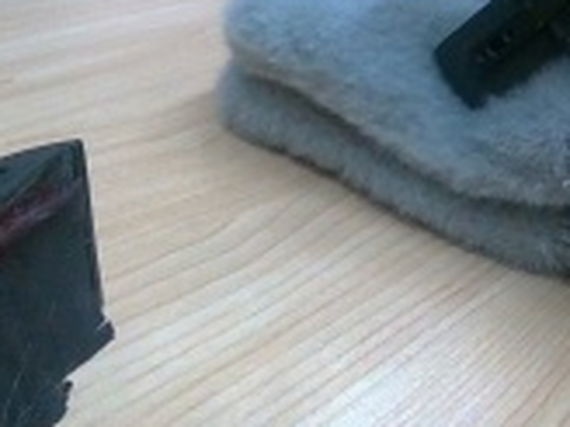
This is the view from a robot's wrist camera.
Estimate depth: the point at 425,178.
The camera is 9.1 inches from the point at 425,178.
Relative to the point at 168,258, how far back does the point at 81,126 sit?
Just about 2.9 inches.
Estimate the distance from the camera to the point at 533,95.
Roughly 7.9 inches from the viewpoint.
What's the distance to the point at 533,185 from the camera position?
The camera is 7.8 inches from the point at 533,185.
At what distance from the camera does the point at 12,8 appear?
Around 16.8 inches.
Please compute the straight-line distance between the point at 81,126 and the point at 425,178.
approx 5.6 inches
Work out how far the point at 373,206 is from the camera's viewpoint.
Maybe 9.8 inches.
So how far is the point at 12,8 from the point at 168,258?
Around 10.3 inches, point to point.
